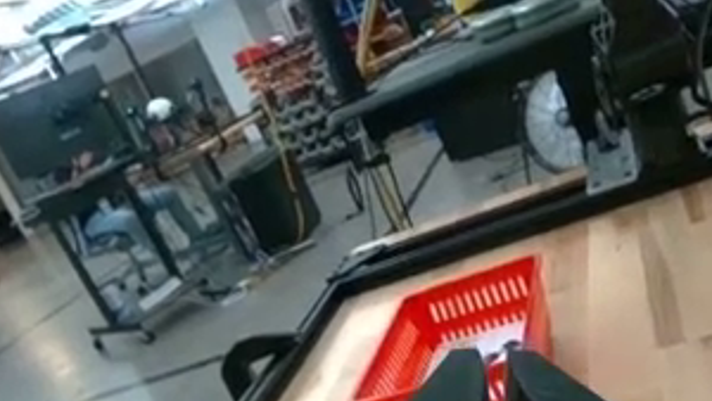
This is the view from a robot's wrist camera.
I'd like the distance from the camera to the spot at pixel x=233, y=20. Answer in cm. 434.9
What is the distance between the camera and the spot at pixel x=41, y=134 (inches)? 145.2
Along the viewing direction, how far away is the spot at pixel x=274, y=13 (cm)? 437.1
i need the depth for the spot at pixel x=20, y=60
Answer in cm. 434.3
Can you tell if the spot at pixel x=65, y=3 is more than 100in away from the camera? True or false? True
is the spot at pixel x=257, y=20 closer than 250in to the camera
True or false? True
